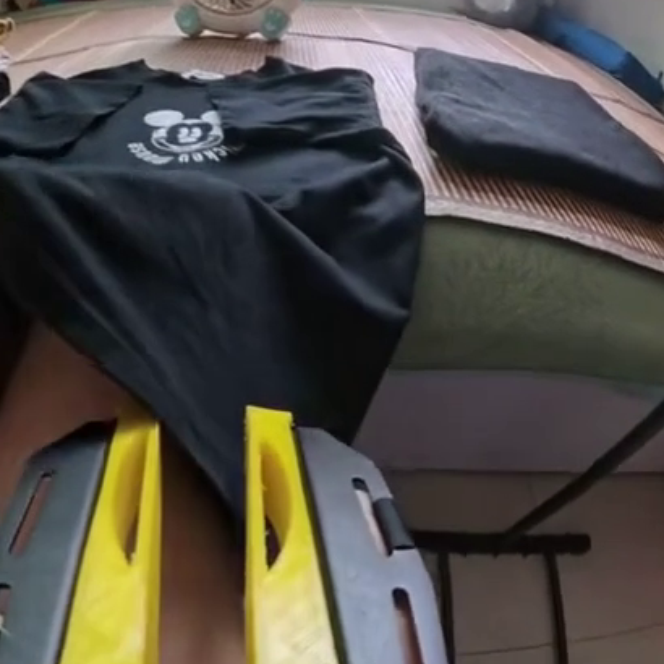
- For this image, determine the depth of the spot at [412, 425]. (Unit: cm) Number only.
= 75.8
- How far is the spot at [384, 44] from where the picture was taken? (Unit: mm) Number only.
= 985
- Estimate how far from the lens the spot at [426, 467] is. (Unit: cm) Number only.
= 87.6
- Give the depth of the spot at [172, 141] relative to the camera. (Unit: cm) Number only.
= 53.3
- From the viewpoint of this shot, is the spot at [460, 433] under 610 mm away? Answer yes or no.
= no
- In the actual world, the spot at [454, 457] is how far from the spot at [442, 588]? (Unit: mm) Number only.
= 246
